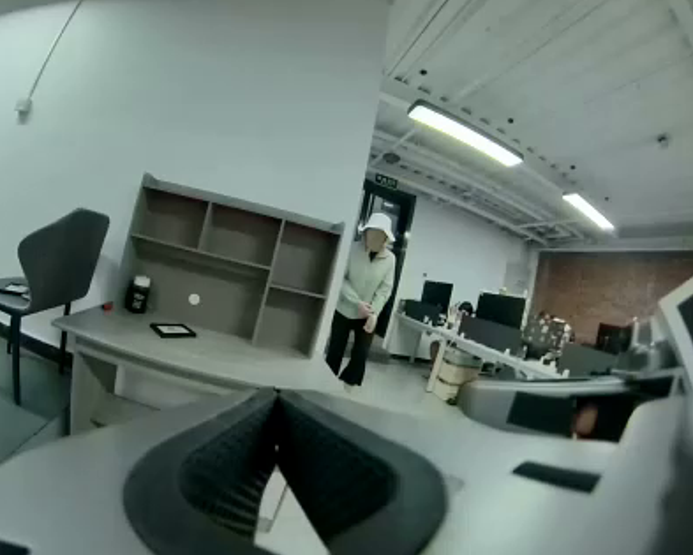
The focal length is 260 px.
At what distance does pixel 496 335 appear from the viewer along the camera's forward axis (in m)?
2.767

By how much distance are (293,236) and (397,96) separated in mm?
1988

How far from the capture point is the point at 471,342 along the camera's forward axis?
2881mm

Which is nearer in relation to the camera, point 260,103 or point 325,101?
point 260,103

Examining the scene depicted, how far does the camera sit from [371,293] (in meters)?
2.348

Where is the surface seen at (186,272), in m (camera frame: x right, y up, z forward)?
(-0.700, 0.016, 1.029)

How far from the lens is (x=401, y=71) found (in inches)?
82.20

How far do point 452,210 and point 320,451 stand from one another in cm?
517.1

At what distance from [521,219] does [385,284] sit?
418.0 centimetres

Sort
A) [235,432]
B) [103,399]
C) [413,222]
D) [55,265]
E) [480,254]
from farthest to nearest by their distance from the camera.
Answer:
1. [480,254]
2. [413,222]
3. [103,399]
4. [55,265]
5. [235,432]

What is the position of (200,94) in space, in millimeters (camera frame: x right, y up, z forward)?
(-664, 903, 984)

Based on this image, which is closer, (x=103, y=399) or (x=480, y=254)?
(x=103, y=399)

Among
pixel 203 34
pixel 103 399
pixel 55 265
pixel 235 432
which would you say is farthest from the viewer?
pixel 203 34

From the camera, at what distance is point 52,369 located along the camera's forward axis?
2.480 feet

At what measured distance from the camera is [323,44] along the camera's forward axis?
117.8 centimetres

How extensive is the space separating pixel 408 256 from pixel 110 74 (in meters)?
4.320

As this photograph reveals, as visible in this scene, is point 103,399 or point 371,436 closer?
point 371,436

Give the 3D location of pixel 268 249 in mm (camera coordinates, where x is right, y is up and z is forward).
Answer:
(-343, 126, 1149)

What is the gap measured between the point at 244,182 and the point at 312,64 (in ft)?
2.520

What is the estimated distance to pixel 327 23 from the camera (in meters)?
1.176

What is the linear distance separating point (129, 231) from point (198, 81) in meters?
0.834

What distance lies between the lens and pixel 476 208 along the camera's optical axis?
456.8cm

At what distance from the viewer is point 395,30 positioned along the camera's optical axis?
1.662 metres
